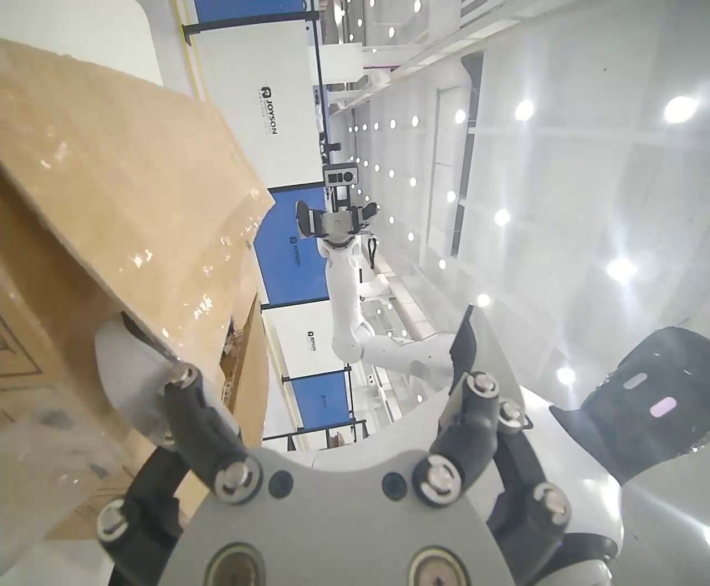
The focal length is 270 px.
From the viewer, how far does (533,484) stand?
67 mm

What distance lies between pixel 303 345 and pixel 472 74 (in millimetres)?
5108

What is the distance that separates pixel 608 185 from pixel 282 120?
150.85 inches

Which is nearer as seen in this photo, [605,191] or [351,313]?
[351,313]

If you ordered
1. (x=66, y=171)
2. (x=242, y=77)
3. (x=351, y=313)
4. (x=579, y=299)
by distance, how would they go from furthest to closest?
(x=579, y=299)
(x=242, y=77)
(x=351, y=313)
(x=66, y=171)

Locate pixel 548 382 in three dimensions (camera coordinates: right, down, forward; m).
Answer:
(3.463, 1.401, 4.236)

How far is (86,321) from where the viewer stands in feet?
0.280

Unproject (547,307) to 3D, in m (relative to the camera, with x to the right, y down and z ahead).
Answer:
(3.251, 0.146, 4.027)

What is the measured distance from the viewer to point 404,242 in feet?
22.659

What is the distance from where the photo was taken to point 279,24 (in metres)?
2.060

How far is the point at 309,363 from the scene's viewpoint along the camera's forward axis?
13.556 ft

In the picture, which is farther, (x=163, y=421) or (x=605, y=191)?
(x=605, y=191)

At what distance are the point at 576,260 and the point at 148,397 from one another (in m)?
4.818

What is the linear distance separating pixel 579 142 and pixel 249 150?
12.990 feet

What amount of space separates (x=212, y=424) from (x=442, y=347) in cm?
60.4

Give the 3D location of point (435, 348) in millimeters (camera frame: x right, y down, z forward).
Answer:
(223, 118, 612)

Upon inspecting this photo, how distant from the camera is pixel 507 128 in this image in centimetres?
384.1

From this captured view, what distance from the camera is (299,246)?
3170 millimetres

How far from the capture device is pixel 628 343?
315.5 cm

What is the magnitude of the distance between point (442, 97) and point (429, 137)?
27.57 inches

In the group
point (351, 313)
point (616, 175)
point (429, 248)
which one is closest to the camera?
point (351, 313)

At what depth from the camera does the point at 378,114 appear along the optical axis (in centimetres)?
623.6

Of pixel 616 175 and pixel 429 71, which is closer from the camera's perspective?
pixel 616 175
